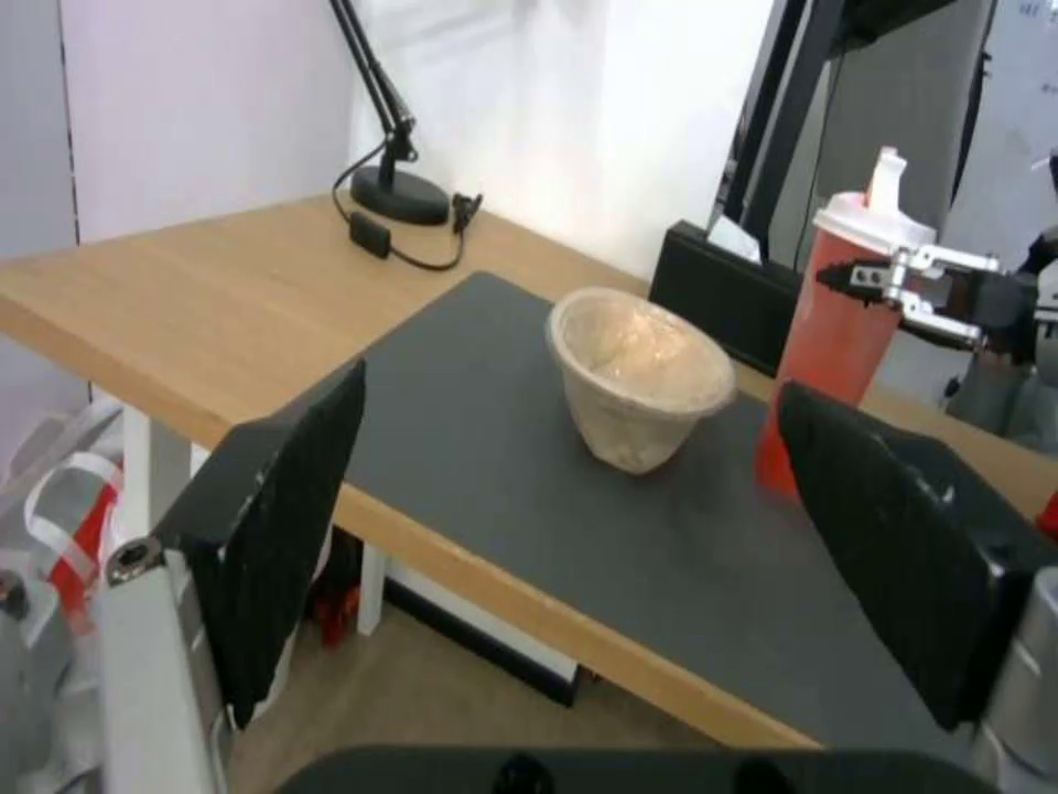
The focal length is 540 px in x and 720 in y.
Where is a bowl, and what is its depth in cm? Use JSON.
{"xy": [645, 373], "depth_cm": 49.9}
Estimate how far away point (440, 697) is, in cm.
116.3
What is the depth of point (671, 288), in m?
0.725
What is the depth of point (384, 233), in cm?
62.3
